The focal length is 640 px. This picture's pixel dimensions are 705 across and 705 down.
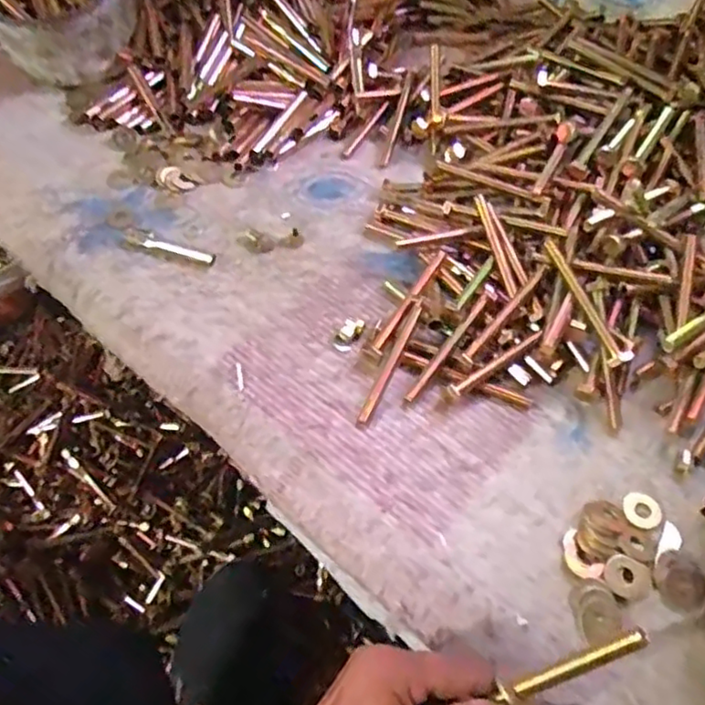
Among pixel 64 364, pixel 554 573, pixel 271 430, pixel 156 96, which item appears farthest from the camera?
pixel 64 364

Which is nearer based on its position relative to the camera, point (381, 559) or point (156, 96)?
point (381, 559)

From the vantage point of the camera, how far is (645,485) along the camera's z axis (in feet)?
1.407

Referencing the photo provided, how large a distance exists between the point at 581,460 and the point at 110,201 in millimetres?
464

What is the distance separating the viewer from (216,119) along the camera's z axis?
628 mm

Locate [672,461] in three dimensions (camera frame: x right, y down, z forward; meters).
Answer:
(0.220, 0.075, 0.438)

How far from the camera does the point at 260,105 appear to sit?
620 mm

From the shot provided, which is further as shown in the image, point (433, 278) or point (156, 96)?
point (156, 96)

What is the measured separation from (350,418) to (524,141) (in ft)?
0.946

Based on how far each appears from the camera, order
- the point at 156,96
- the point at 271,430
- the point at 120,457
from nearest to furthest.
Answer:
the point at 271,430
the point at 156,96
the point at 120,457

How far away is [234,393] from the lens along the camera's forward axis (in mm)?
461

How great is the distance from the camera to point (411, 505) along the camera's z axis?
0.413 metres

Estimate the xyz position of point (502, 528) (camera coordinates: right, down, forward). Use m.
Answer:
(0.096, 0.113, 0.408)

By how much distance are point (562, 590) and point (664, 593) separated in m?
0.061

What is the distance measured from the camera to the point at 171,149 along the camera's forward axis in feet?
2.004

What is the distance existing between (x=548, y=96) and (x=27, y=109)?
507mm

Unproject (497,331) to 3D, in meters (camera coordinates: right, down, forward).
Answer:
(0.109, -0.015, 0.478)

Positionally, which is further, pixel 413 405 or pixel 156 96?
pixel 156 96

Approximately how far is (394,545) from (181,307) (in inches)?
10.18

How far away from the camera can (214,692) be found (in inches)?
28.23

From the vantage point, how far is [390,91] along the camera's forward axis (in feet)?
2.065

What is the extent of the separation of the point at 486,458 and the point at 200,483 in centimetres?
50.2

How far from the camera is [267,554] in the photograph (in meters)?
0.798
